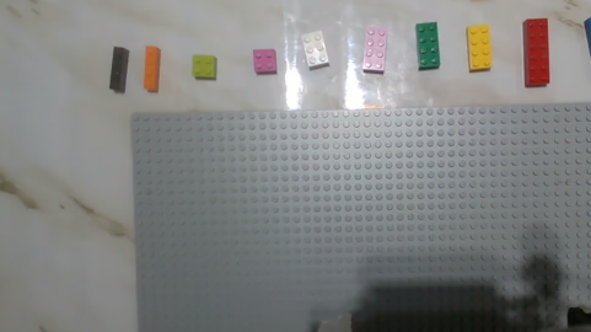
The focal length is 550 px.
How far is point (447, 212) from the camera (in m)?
0.423
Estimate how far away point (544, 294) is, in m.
0.423
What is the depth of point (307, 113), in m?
0.424
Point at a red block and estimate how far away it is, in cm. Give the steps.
Pixel: (533, 25)
Endpoints: (534, 18), (537, 85)
Size in the image = √((537 - 534)² + (85 - 18)²) = 67 px
Real size ≈ 4.9 cm
Depth = focal length · real size / size in the image = 550 · 4.9 / 67 = 40.2 cm
